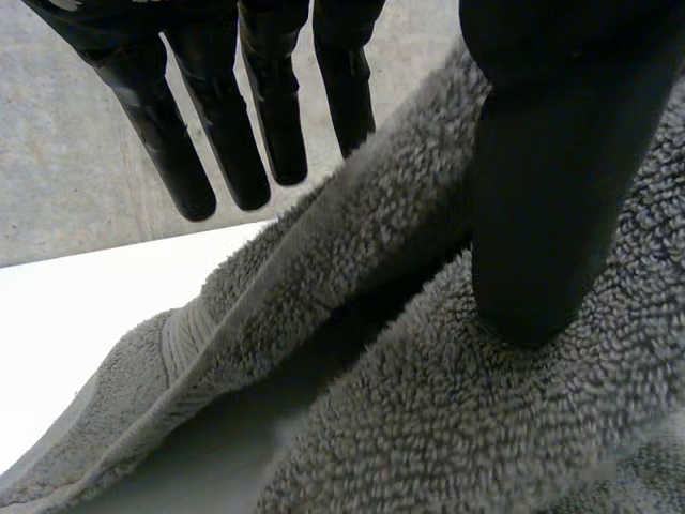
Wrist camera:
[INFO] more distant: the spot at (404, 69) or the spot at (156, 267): The spot at (404, 69).
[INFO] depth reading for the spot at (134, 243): 62 centimetres.
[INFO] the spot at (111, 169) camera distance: 59 centimetres.
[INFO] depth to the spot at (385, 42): 80 centimetres.
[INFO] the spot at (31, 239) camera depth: 55 centimetres.
